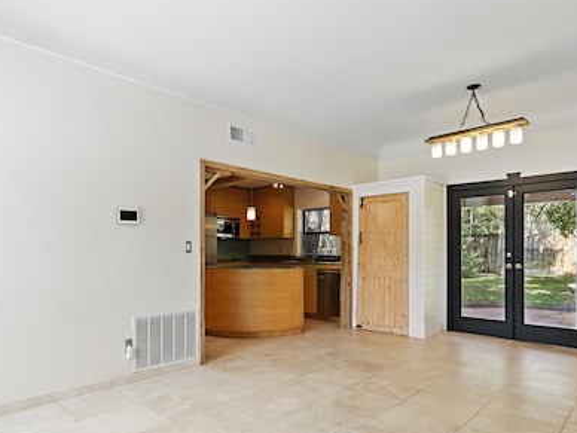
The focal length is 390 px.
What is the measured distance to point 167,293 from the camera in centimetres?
394

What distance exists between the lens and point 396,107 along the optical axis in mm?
4894

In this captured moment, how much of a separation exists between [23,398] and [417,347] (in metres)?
4.54

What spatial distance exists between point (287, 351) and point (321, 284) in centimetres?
265

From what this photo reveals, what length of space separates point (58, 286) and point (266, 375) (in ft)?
7.05

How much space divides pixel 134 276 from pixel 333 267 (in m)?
4.27

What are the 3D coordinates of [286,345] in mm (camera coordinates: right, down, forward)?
(-50, 1752, 5144)

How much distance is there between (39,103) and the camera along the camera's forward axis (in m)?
3.16

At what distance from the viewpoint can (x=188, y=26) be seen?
3.02m

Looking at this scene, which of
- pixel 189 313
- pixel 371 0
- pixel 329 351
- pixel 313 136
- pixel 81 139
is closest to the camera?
pixel 371 0

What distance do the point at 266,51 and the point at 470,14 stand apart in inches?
59.8

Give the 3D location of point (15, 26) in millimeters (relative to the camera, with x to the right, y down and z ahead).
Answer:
(-2066, -1425, 2895)

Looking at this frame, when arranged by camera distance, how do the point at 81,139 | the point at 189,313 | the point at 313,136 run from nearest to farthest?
1. the point at 81,139
2. the point at 189,313
3. the point at 313,136

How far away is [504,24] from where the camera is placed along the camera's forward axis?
3182 millimetres

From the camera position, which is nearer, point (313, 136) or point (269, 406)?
point (269, 406)

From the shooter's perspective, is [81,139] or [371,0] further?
[81,139]

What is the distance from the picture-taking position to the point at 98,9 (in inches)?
109

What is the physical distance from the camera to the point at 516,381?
12.9 ft

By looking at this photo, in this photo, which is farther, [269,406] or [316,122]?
[316,122]

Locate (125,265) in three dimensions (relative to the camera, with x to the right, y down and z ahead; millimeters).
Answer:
(-1582, 480, 3613)

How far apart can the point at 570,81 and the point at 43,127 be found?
496cm

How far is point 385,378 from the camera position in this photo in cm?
389

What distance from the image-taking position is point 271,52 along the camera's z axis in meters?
3.47
